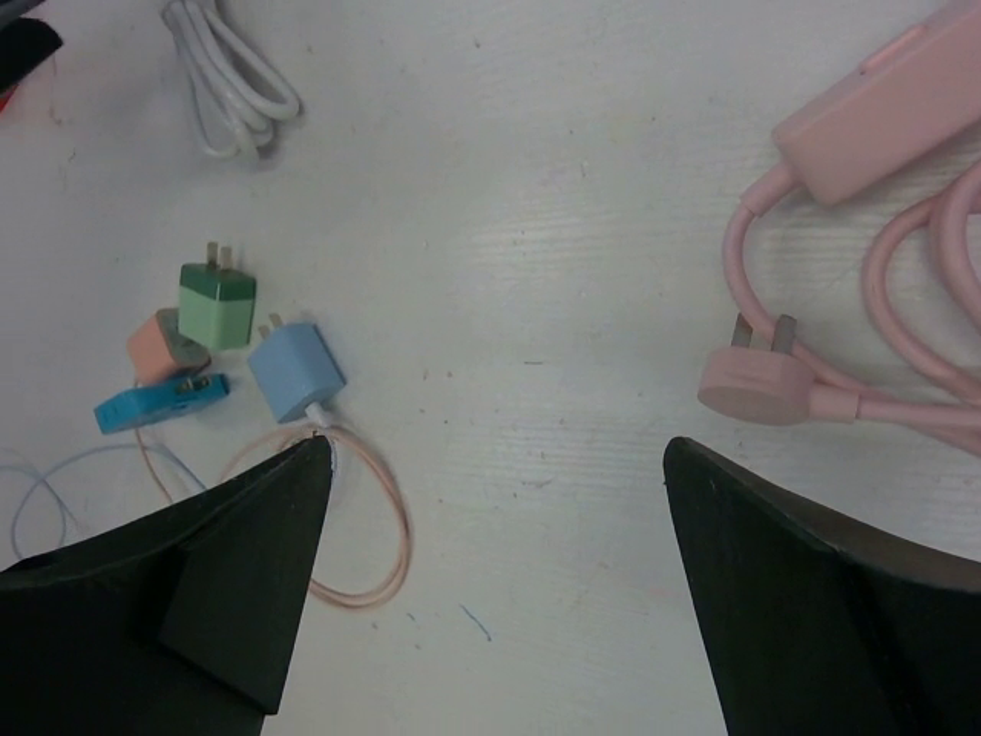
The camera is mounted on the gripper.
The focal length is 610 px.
measured fingertip distance to the pink socket strip seen at (874, 115)	6 inches
